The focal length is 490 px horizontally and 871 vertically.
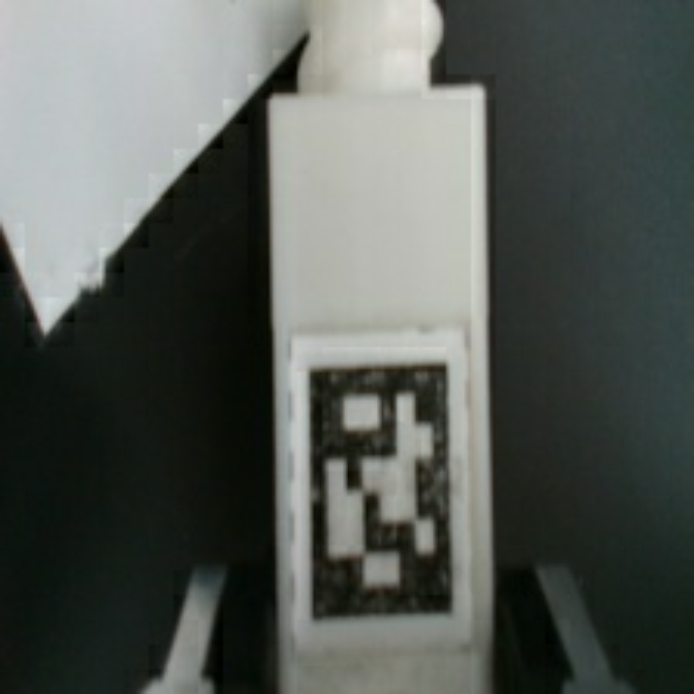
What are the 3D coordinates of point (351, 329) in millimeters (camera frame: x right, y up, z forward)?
(0, 1, 63)

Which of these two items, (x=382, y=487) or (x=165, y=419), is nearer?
(x=382, y=487)

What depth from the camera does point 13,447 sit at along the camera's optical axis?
0.098 m

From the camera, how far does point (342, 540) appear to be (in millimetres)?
63

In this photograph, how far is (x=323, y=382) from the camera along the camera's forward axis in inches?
2.49

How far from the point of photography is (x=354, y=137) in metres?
0.064

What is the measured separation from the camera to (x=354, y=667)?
6.3 cm

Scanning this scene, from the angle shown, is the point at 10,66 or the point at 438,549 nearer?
the point at 438,549

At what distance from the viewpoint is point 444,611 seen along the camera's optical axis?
0.063 metres

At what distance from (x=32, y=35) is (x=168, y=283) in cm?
3.8

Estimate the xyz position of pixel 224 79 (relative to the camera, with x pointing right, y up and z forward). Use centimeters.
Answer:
(-2.6, 3.0, 9.9)

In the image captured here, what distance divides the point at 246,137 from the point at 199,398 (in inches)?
1.23

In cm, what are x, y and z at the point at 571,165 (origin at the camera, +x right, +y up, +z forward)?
(4.6, 2.1, 10.3)

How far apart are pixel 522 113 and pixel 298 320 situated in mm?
63

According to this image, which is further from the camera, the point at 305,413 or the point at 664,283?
the point at 664,283

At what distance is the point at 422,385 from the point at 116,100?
0.236 feet

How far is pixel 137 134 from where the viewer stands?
98mm

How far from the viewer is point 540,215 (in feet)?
0.339

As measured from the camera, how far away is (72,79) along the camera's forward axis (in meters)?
0.097

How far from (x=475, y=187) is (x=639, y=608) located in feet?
0.253
